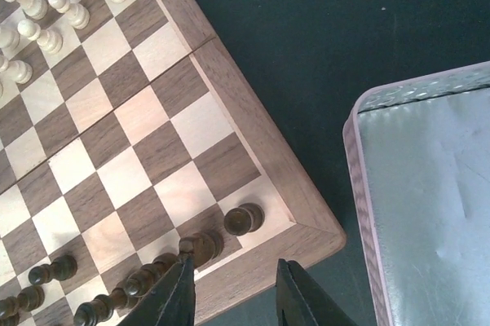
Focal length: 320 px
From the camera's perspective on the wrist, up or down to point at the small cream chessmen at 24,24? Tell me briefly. Up, in its own frame.
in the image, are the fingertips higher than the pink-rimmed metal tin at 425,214 No.
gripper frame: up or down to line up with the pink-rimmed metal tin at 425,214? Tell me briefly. Move the gripper down.
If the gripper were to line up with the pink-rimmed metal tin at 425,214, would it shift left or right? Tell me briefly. Right.
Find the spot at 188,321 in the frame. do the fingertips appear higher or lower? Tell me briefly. The fingertips are higher in the frame.
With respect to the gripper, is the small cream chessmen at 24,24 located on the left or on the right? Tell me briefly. Left for the small cream chessmen at 24,24.
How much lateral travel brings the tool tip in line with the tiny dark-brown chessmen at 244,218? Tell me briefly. I'd say 0.005 meters to the right.
